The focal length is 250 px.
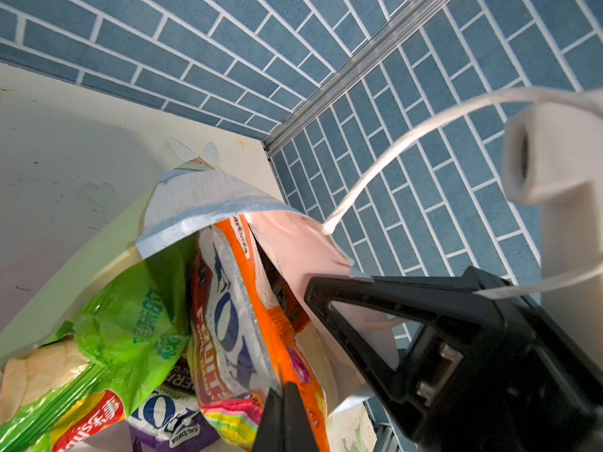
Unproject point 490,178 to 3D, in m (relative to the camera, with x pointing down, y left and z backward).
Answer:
(-0.075, -0.326, -0.478)

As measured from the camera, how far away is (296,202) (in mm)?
690

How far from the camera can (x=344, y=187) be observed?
2.028 feet

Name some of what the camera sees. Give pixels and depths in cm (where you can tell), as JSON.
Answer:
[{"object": "green chip bag", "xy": [133, 320]}, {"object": "orange candy packet", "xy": [239, 306], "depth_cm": 9.9}, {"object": "white cord handle", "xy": [400, 144]}, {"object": "purple candy packet", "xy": [168, 425], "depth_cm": 17.8}]

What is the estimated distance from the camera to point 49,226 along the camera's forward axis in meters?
0.25

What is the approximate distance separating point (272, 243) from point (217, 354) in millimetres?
57

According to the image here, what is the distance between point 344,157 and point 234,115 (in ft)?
0.86

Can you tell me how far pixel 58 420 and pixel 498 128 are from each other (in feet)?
2.04

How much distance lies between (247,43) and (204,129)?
0.509 feet

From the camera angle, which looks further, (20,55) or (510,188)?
(20,55)

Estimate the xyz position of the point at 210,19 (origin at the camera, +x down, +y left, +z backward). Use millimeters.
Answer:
(-261, 126, -359)

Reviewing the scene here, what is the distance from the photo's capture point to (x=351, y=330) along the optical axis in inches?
5.41

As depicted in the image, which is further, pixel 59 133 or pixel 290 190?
pixel 290 190

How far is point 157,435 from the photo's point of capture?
176mm

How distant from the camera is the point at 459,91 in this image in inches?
19.61

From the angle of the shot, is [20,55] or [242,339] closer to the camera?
[242,339]

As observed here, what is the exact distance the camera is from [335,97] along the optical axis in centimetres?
61.4

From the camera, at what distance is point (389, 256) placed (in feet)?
1.88
